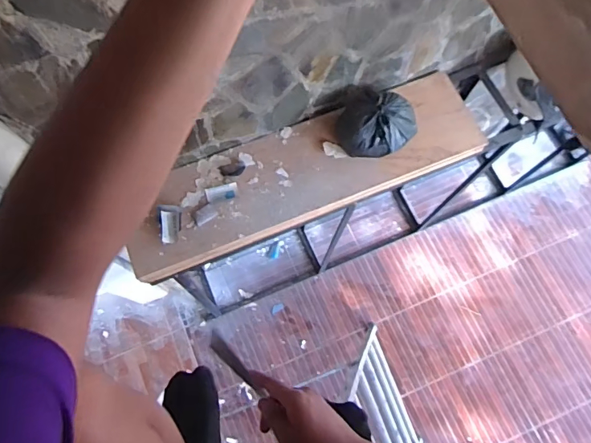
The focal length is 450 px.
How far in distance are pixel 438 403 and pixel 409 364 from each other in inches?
9.51

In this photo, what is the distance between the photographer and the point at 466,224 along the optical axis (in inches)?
110.92

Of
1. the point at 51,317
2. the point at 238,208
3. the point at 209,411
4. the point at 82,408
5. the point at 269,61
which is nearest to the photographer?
the point at 51,317

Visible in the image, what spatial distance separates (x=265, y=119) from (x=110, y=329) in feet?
5.498

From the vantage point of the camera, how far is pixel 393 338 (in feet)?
8.391

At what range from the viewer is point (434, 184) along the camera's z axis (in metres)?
2.836

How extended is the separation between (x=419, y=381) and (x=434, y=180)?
3.879 feet

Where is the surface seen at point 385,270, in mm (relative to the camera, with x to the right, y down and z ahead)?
(516, 285, 2663)

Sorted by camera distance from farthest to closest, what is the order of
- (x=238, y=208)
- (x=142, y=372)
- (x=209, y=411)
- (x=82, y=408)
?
(x=142, y=372) > (x=238, y=208) > (x=209, y=411) > (x=82, y=408)

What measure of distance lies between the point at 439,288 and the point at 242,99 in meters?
1.883

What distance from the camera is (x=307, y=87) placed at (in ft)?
4.354

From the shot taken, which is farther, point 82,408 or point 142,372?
point 142,372

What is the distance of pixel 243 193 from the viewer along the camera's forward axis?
1.412 m

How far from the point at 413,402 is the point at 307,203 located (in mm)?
1572

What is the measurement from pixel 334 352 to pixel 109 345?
1.239 meters

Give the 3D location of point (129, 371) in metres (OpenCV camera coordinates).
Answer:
(-0.909, 0.824, 2.418)

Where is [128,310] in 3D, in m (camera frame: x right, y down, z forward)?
(-0.936, 0.495, 2.465)

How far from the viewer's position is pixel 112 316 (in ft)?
8.009

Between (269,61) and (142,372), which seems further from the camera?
(142,372)

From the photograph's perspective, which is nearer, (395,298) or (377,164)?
(377,164)

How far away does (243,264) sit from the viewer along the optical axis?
2.598 metres

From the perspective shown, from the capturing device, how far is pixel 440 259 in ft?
8.954

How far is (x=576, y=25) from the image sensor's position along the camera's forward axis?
0.566 ft
